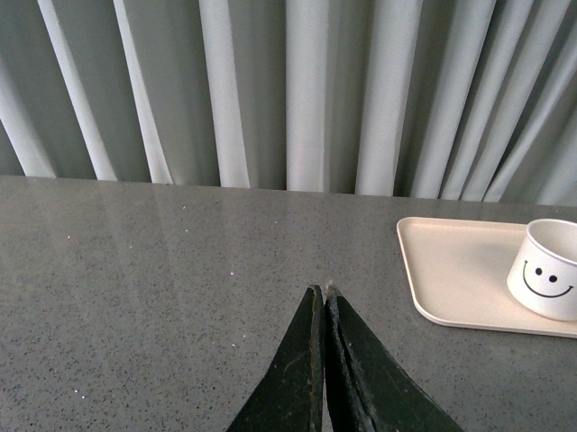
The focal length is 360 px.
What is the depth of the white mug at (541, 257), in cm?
42.1
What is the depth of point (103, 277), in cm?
46.5
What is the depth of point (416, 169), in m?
0.656
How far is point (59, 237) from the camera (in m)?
0.544
